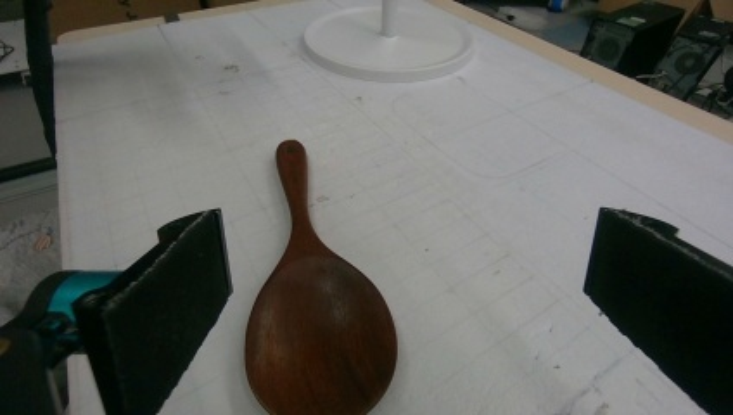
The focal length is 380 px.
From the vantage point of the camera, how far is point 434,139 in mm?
319

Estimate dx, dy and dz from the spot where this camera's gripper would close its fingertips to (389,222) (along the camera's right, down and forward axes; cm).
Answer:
(0.7, 0.1, 13.9)

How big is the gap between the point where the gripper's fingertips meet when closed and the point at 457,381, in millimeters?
105

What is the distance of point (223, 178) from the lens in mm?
281

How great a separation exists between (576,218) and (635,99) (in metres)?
0.206

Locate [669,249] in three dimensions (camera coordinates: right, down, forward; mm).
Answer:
(57, 8, 69)

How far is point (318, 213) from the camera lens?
25.6 cm

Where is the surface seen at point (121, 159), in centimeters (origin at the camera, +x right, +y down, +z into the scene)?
(-19.3, -3.8, 29.5)

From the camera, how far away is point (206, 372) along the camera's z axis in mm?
179

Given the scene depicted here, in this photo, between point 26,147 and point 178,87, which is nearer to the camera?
point 178,87

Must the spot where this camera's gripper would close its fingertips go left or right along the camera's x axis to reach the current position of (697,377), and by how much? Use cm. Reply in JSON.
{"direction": "right", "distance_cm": 4.9}

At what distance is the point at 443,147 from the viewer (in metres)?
0.310

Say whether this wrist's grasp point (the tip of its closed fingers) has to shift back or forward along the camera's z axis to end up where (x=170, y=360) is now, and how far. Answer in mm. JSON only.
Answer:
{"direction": "back", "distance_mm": 46}

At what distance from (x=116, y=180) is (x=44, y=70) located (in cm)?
23.9

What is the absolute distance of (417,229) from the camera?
0.247 m

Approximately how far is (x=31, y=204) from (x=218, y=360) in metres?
1.315

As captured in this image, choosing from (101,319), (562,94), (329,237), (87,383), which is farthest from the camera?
(562,94)

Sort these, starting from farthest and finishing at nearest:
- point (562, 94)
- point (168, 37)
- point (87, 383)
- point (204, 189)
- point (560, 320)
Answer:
point (168, 37) > point (562, 94) > point (204, 189) > point (560, 320) > point (87, 383)

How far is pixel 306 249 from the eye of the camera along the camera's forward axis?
8.43 inches

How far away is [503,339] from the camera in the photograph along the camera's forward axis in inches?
7.59

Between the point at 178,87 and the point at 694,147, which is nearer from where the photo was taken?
the point at 694,147

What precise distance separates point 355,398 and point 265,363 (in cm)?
4.3

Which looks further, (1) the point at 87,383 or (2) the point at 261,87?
(2) the point at 261,87

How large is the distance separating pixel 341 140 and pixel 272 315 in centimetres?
17.4

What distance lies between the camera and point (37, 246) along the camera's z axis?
0.338 m

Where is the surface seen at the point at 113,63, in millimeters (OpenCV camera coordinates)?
(-284, -163, 418)

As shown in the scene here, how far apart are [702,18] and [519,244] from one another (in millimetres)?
1818
